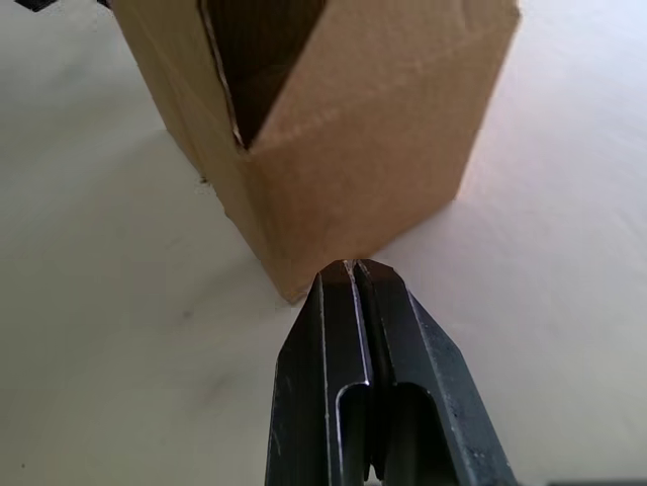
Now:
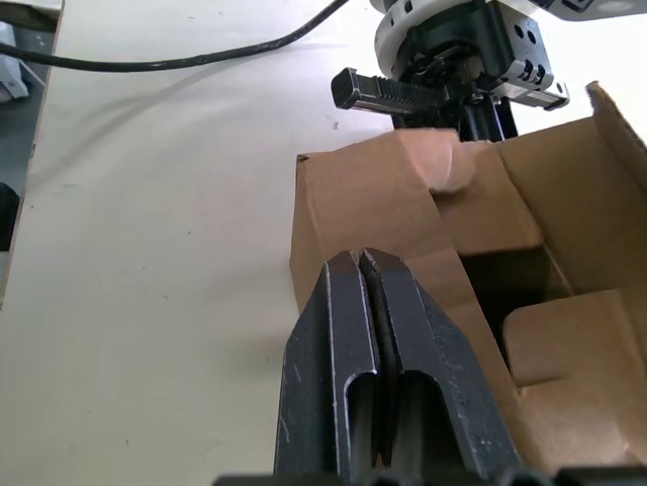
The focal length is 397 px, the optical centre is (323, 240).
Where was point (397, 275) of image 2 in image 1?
on the gripper
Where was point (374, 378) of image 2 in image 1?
on the gripper
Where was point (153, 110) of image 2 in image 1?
out of view
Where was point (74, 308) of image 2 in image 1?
out of view
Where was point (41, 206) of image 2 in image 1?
out of view
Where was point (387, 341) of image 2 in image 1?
on the gripper
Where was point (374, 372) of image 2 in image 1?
on the gripper
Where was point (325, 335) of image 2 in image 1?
on the gripper
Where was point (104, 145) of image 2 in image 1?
out of view
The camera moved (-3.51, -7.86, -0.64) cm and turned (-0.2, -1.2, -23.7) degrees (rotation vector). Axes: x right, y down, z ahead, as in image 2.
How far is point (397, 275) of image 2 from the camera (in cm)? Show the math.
In image 1: it moves with the camera, so can't triangulate
Depth by eye ~ 7.7 cm
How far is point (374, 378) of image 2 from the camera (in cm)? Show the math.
In image 1: it moves with the camera, so can't triangulate
Depth by eye ~ 6.1 cm
